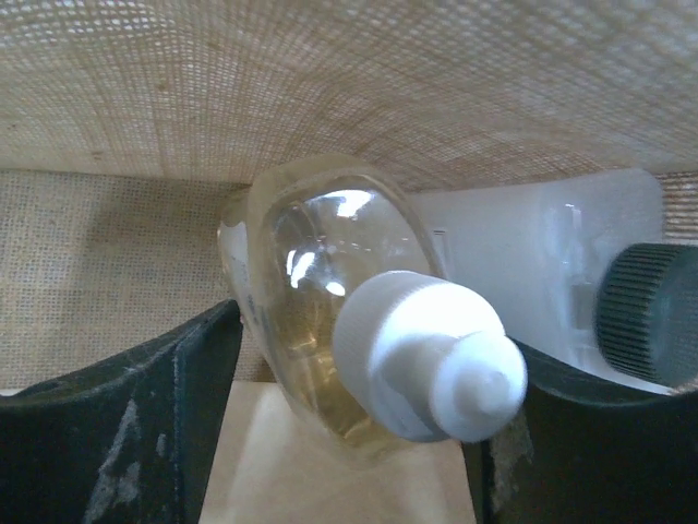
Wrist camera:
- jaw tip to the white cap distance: 7.5cm
